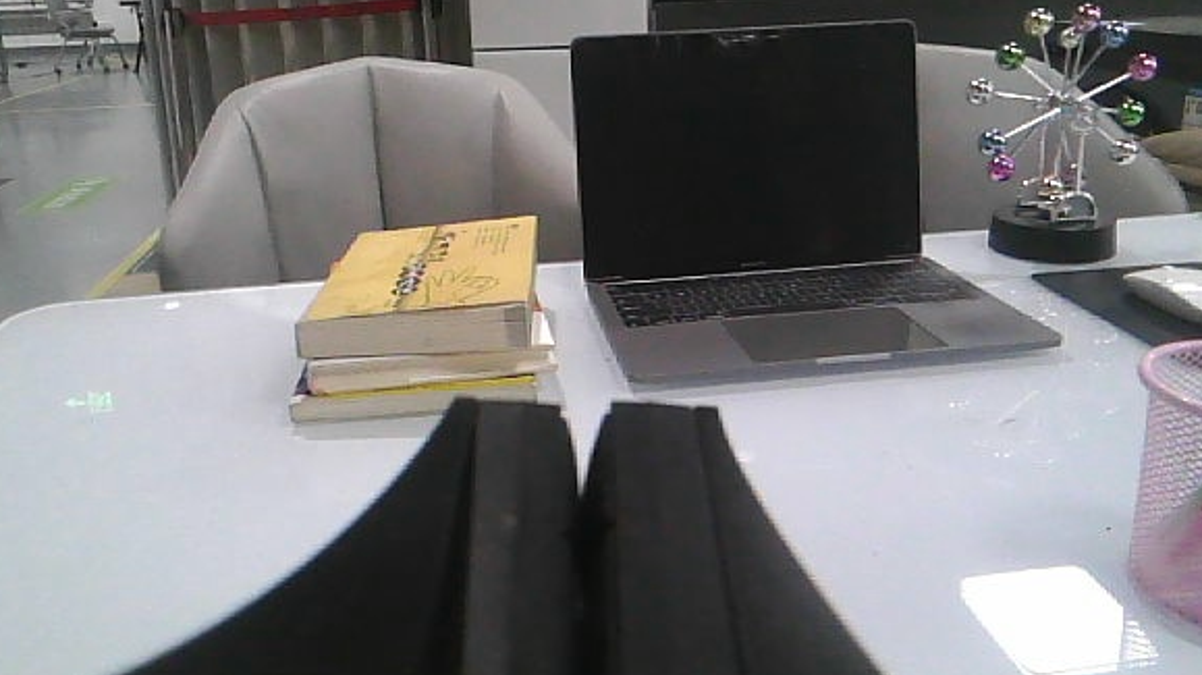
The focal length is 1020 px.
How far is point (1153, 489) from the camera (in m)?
0.429
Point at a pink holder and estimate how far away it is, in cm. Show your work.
Location: (1190, 524)
Endpoints: (1188, 341), (1188, 617)
Size in the image = 617 - 341 = 276 px
Real size ≈ 11.6 cm
Distance = focal length · real size / size in the image = 1020 · 11.6 / 276 = 42.9 cm
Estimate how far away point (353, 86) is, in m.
1.190
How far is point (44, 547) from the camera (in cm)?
51.0
